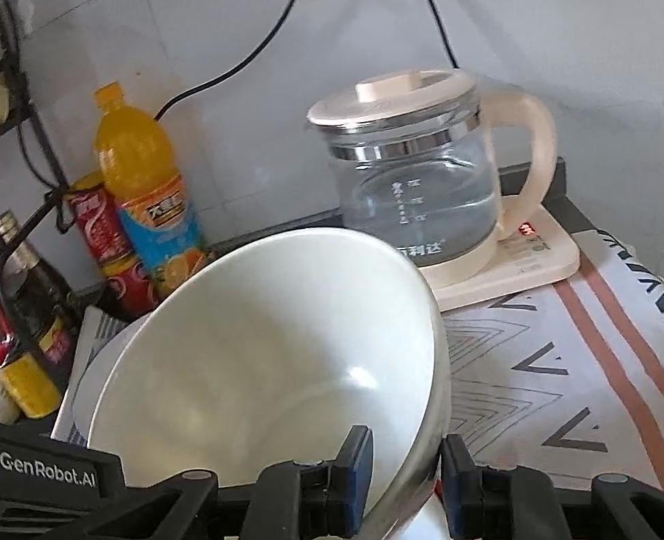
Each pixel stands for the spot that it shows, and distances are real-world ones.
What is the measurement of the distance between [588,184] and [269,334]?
0.54 m

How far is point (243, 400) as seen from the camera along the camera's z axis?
0.21 meters

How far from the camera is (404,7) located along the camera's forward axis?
0.48 m

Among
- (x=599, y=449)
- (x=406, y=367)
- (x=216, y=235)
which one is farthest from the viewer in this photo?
(x=216, y=235)

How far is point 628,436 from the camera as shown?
0.29m

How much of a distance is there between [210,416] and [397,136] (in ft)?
0.87

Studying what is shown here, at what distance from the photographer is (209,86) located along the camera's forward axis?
1.638ft

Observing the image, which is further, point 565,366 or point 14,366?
point 14,366

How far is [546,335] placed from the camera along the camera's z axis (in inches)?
15.66

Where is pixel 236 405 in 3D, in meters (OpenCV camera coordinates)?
(-0.042, 0.057, 0.210)

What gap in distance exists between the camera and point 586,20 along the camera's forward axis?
48.6 cm

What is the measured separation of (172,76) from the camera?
515 mm

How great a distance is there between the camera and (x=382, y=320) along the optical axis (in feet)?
0.60

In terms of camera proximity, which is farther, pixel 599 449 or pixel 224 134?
pixel 224 134

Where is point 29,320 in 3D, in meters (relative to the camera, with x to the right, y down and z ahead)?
(-0.313, 0.043, 0.456)

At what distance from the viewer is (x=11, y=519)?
0.09 metres

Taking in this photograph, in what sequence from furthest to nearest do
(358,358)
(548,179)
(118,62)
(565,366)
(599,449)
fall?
(118,62) → (548,179) → (565,366) → (599,449) → (358,358)

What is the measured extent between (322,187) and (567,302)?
1.007 ft

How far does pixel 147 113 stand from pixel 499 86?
1.300 feet

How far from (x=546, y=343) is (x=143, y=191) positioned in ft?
1.34

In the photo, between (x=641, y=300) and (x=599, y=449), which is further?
(x=641, y=300)

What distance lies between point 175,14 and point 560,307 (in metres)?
0.49

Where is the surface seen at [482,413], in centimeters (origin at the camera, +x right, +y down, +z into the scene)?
(10.9, 10.4, 35.1)
